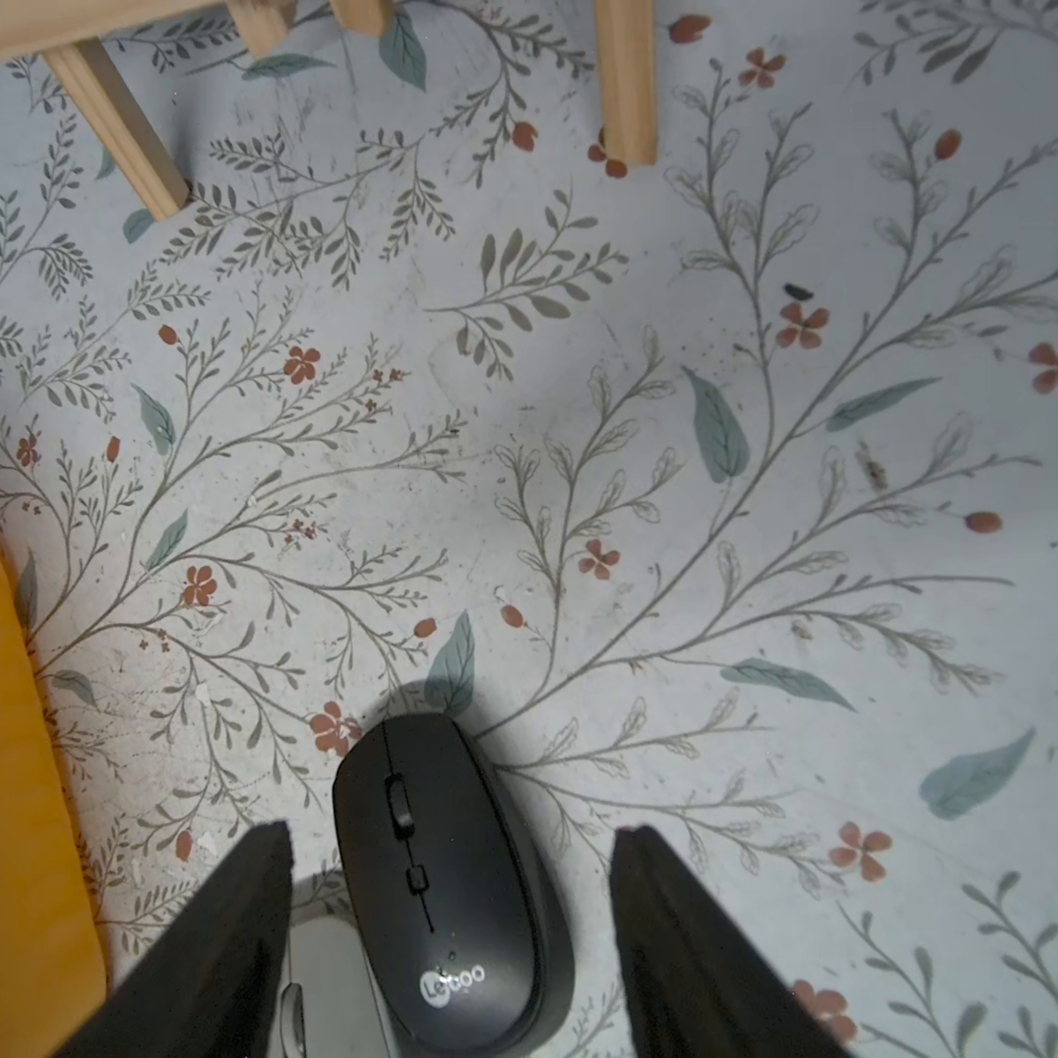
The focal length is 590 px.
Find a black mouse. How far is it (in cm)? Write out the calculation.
Position in the image: (450, 887)
Endpoints: (358, 922), (536, 853)
Apparent size = √((536 − 358)² + (922 − 853)²) = 191 px
Actual size ≈ 6.2 cm
Depth = focal length × actual size ÷ apparent size = 590 × 6.2 ÷ 191 = 19.2 cm
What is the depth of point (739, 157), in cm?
19.0
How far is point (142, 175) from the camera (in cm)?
22.2
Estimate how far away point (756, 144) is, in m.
0.189
